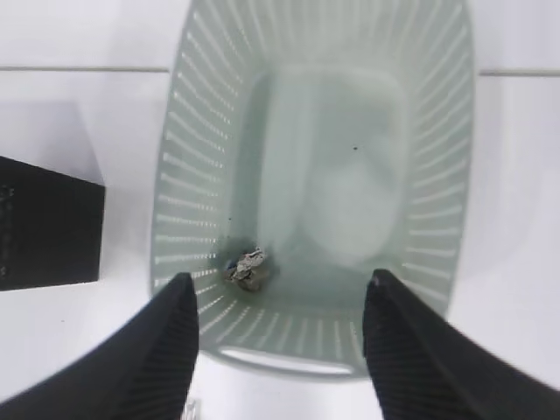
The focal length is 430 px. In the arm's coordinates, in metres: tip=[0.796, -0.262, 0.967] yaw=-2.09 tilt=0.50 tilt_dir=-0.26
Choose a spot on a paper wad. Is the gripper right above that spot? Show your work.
Paper wad: pixel (249, 267)
Spot straight below the gripper: (310, 243)
Error right in the picture ≈ -0.041 m
Error up in the picture ≈ -0.015 m
Picture right, in the arm's axes = (cos(yaw), sin(yaw)) = (cos(-2.09), sin(-2.09)) = (-0.496, -0.868)
Picture up, in the arm's axes = (-sin(yaw), cos(yaw)) = (0.868, -0.496)
Move = error right × picture right + error up × picture up = -0.041 × (-0.496, -0.868) + (-0.015) × (0.868, -0.496) = (0.007, 0.043) m
New position = tip + move = (0.796, -0.262) + (0.007, 0.043) = (0.803, -0.219) m
Distance to move = √(0.007² + 0.043²) = 0.044 m
Lined up (within 0.02 m)? 0.044 ≥ 0.02, so no
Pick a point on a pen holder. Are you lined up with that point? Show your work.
Pen holder: pixel (44, 223)
Spot straight below the gripper: (310, 243)
Error right in the picture ≈ -0.155 m
Error up in the picture ≈ 0.017 m
Picture right, in the arm's axes = (cos(yaw), sin(yaw)) = (cos(-2.09), sin(-2.09)) = (-0.496, -0.868)
Picture up, in the arm's axes = (-sin(yaw), cos(yaw)) = (0.868, -0.496)
Move = error right × picture right + error up × picture up = -0.155 × (-0.496, -0.868) + 0.017 × (0.868, -0.496) = (0.092, 0.126) m
New position = tip + move = (0.796, -0.262) + (0.092, 0.126) = (0.888, -0.136) m
Distance to move = √(0.092² + 0.126²) = 0.156 m
Lined up (within 0.02 m)? 0.156 ≥ 0.02, so no
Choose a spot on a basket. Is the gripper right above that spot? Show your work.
Basket: pixel (202, 131)
Spot straight below the gripper: (310, 243)
Error right in the picture ≈ -0.065 m
Error up in the picture ≈ 0.074 m
Picture right, in the arm's axes = (cos(yaw), sin(yaw)) = (cos(-2.09), sin(-2.09)) = (-0.496, -0.868)
Picture up, in the arm's axes = (-sin(yaw), cos(yaw)) = (0.868, -0.496)
Move = error right × picture right + error up × picture up = -0.065 × (-0.496, -0.868) + 0.074 × (0.868, -0.496) = (0.096, 0.020) m
New position = tip + move = (0.796, -0.262) + (0.096, 0.020) = (0.892, -0.242) m
Distance to move = √(0.096² + 0.020²) = 0.098 m
Lined up (within 0.02 m)? 0.098 ≥ 0.02, so no
